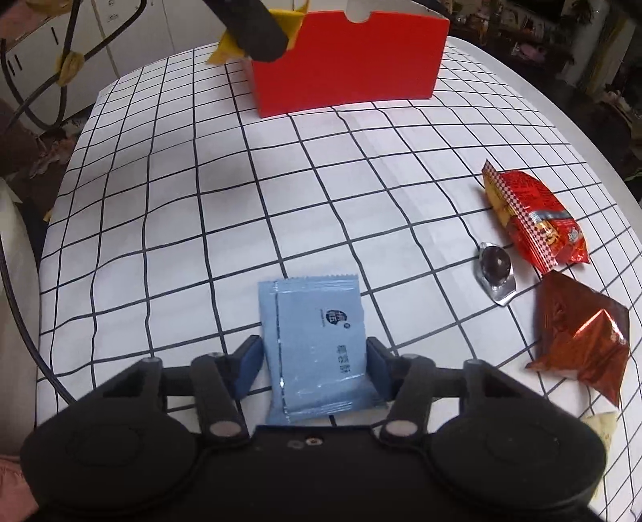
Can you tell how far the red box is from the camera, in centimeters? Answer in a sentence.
The red box appears at a camera distance of 23.5 cm.
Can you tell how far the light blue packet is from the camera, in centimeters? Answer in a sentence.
The light blue packet appears at a camera distance of 14.0 cm.
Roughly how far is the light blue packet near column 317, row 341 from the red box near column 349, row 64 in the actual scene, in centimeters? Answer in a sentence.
Measured point to point, the light blue packet and the red box are 25.5 cm apart.
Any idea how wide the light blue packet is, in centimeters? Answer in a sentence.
From the image, the width of the light blue packet is estimated at 4.9 cm.
